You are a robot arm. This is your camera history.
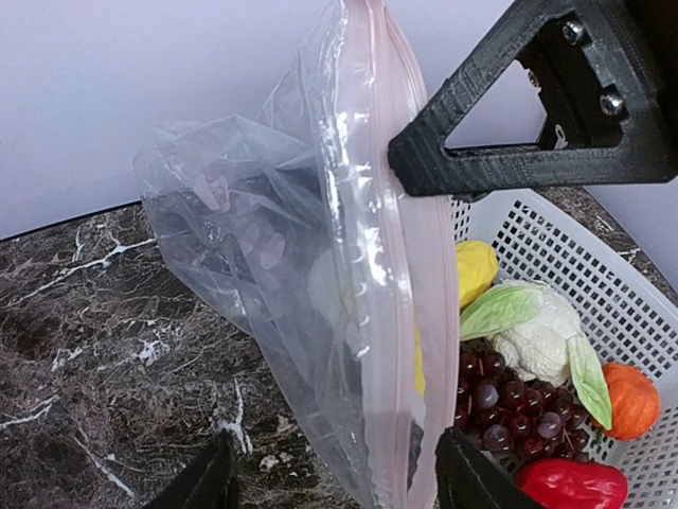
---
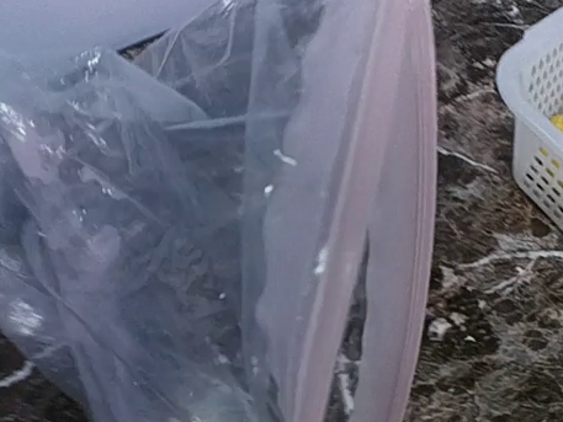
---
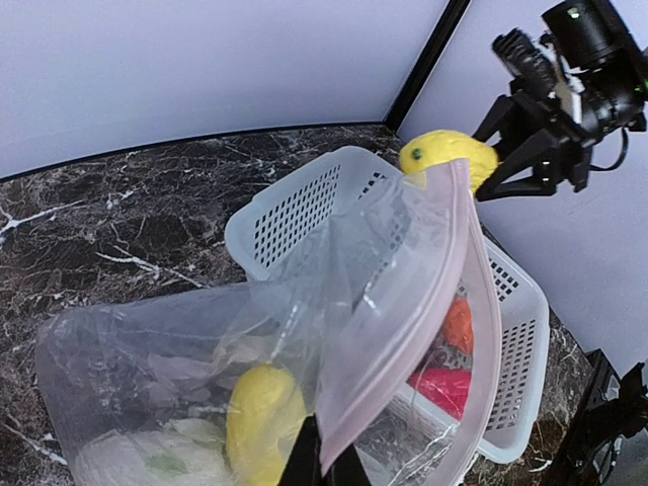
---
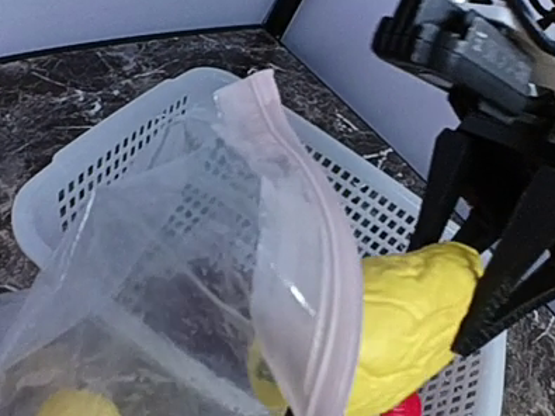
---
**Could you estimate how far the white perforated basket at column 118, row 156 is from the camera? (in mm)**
approximately 341 millimetres

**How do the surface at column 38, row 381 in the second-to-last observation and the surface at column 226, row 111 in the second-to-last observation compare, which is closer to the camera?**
the surface at column 38, row 381 in the second-to-last observation

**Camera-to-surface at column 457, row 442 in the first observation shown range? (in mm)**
approximately 76 millimetres

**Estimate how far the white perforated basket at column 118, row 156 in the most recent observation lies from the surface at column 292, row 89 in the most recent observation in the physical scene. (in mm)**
approximately 386 millimetres

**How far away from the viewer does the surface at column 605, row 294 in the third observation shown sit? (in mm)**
approximately 519 millimetres

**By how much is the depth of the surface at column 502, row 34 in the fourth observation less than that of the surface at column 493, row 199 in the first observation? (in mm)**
238 millimetres

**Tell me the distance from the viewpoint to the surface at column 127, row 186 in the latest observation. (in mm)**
approximately 351 millimetres

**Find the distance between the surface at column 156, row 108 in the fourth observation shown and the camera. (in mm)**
approximately 370 millimetres

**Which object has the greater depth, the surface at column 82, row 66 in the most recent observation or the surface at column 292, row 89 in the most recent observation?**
the surface at column 292, row 89 in the most recent observation

